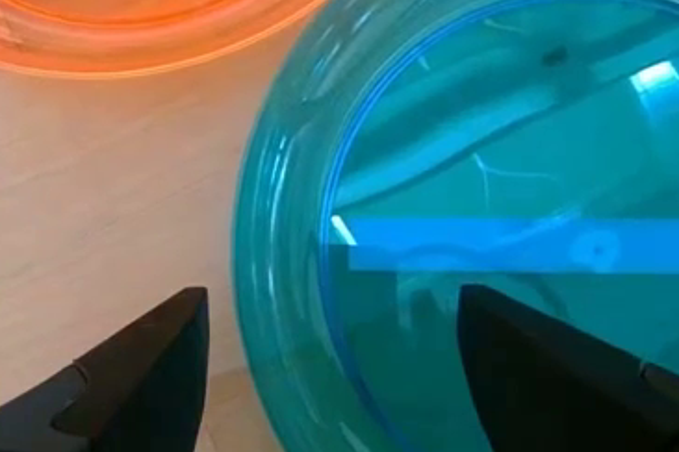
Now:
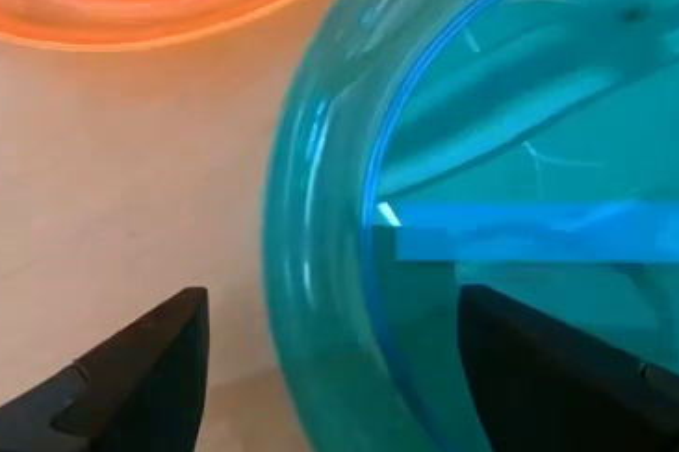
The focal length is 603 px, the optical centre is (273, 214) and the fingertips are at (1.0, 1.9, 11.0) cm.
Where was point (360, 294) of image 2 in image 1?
[320, 300]
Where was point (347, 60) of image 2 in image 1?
[302, 104]
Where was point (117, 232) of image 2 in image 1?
[93, 247]
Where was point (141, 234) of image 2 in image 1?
[115, 248]
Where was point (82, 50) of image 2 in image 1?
[62, 77]
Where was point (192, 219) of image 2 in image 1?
[164, 233]
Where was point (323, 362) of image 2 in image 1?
[287, 362]
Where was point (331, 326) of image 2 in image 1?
[293, 330]
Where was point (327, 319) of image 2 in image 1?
[290, 323]
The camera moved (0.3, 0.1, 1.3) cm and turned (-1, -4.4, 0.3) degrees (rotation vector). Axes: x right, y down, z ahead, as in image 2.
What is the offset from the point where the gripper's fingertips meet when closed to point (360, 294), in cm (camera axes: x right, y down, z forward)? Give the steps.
Match in image 1: (320, 300)
Lens distortion: small
Corrected for the turn = (320, 300) rotated by (1, 4.4, -0.3) degrees = (367, 290)
Shift in x = 367 - 360 = 7 px, too small to triangulate
Estimated depth ≈ 11.7 cm
Right of the camera = (x - centre x) · depth / focal length = (360 - 273) · 11.7 / 603 = 1.7 cm
Down from the camera = (y - centre y) · depth / focal length = (294 - 214) · 11.7 / 603 = 1.6 cm
From the fingertips = (right, down, depth) - fingertips = (1.7, 1.6, 11.7) - (1.0, 1.9, 11.0) = (0.7, -0.3, 0.7) cm
Between the fingers? maybe
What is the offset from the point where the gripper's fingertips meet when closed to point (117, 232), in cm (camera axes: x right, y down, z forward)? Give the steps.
Match in image 1: (93, 247)
Lens distortion: small
Corrected for the turn = (93, 247) rotated by (1, 4.4, -0.3) degrees = (143, 237)
Shift in x = 143 - 117 = 26 px
Pixels from centre = 143 - 273 = -130 px
Depth = (focal length · move right - pixels from centre · move ahead) / shift = (603 · 0.3 - (-130) · 1.3) / 26 = (180.9 - (-169)) / 26 = 349.9 / 26 = 13.5 cm
Right of the camera = (x - centre x) · depth / focal length = (117 - 273) · 13.5 / 603 = -3.5 cm
Down from the camera = (y - centre y) · depth / focal length = (232 - 214) · 13.5 / 603 = 0.4 cm
From the fingertips = (right, down, depth) - fingertips = (-3.5, 0.4, 13.5) - (1.0, 1.9, 11.0) = (-4.5, -1.5, 2.5) cm
Between the fingers? no
